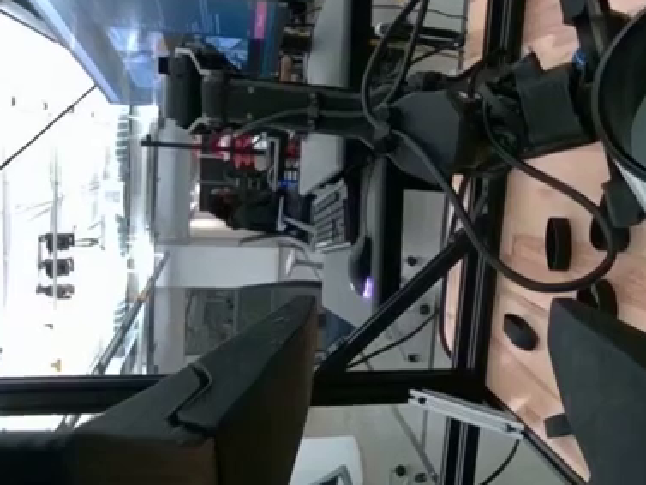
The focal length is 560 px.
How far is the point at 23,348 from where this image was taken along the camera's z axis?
4271 millimetres

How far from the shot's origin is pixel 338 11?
45.57 inches

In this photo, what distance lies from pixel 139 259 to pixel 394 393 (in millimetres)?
4095

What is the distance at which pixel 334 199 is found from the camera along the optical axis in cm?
134.5

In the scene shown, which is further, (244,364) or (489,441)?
(489,441)

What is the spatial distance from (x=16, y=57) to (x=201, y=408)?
4.369m

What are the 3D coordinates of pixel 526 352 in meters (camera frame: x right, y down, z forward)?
(0.242, 0.130, 0.641)

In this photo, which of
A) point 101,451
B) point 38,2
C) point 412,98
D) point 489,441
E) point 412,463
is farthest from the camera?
point 412,463

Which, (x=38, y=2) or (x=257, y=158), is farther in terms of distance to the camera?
(x=257, y=158)

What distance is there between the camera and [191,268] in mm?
4603

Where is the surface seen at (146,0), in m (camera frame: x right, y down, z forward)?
(-0.290, -0.401, 0.941)

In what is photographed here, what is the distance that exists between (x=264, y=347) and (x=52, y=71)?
4.631m

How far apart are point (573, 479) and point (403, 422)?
10.422 feet

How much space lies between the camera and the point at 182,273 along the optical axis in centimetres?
460.1

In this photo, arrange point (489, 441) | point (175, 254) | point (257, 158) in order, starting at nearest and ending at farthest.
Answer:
point (489, 441) → point (257, 158) → point (175, 254)

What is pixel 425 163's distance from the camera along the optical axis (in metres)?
0.399

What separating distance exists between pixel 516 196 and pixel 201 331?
4192 mm

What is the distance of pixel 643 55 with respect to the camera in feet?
0.774

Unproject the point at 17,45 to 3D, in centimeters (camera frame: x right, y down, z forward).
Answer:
(-196.6, -128.3, 377.4)

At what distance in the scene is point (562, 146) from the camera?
0.382 metres

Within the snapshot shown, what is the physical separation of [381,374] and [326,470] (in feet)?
9.906

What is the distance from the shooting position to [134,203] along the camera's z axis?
14.741 feet

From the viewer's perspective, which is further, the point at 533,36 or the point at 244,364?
the point at 533,36
